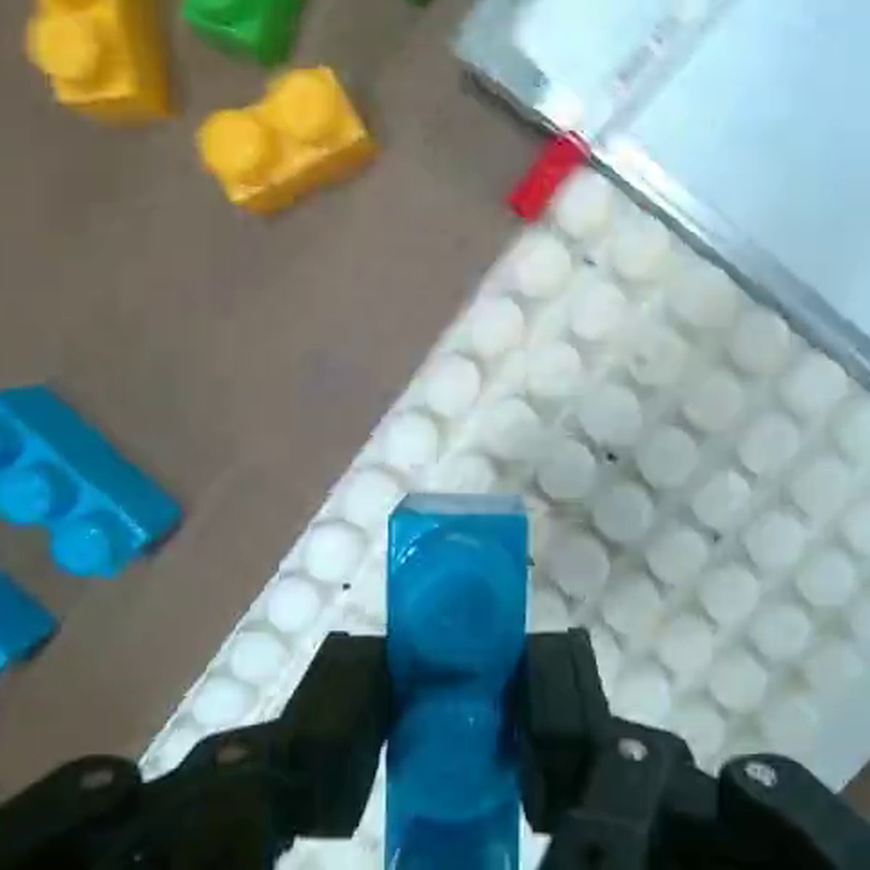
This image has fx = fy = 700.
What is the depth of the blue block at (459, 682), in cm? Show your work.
Actual size ≈ 2.1 cm
Endpoints: (394, 680), (508, 684)
Apparent size = √((508 - 394)² + (684 - 680)²) = 114 px
Depth = focal length × actual size / apparent size = 700 × 2.1 / 114 = 12.9 cm
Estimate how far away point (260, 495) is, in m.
0.352
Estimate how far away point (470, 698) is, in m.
0.128
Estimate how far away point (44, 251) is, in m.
0.334
